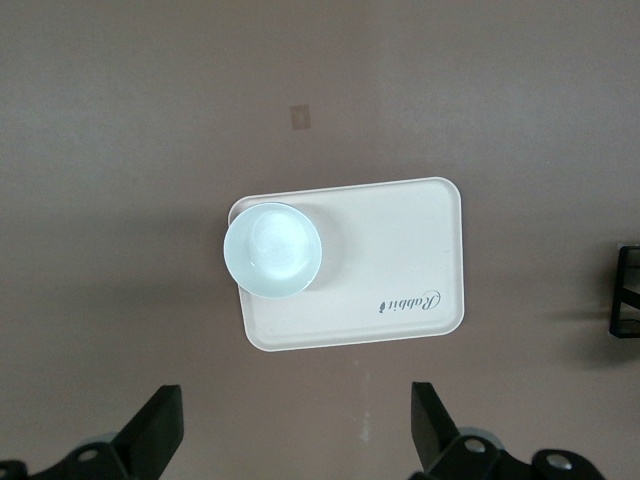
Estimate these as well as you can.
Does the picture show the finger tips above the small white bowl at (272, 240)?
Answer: no
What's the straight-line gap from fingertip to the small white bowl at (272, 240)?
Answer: 356 millimetres
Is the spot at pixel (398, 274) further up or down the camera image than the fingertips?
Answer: up
